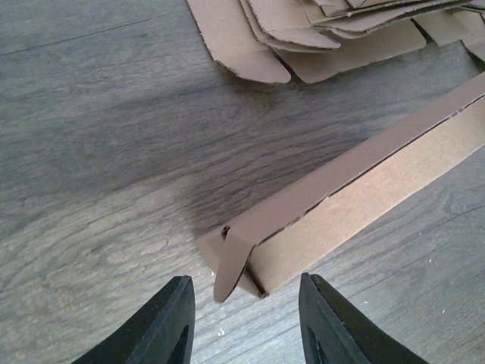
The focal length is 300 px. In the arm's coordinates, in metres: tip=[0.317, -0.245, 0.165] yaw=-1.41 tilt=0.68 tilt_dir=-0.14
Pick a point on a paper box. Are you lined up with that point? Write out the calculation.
Paper box: pixel (421, 139)
Where the gripper would land, going straight down: (204, 265)
Error right in the image ≈ 0.110 m
Error up in the image ≈ 0.072 m
Image right, in the arm's axes = (cos(yaw), sin(yaw)) = (cos(-1.41), sin(-1.41)) = (0.160, -0.987)
Image up, in the arm's axes = (-sin(yaw), cos(yaw)) = (0.987, 0.160)
Move = error right · image right + error up · image up = 0.110 · (0.160, -0.987) + 0.072 · (0.987, 0.160) = (0.089, -0.097) m
New position = tip + move = (0.317, -0.245) + (0.089, -0.097) = (0.406, -0.342) m
Distance to move = √(0.089² + (-0.097)²) = 0.132 m
Lined up (within 0.02 m)? 0.132 ≥ 0.02, so no
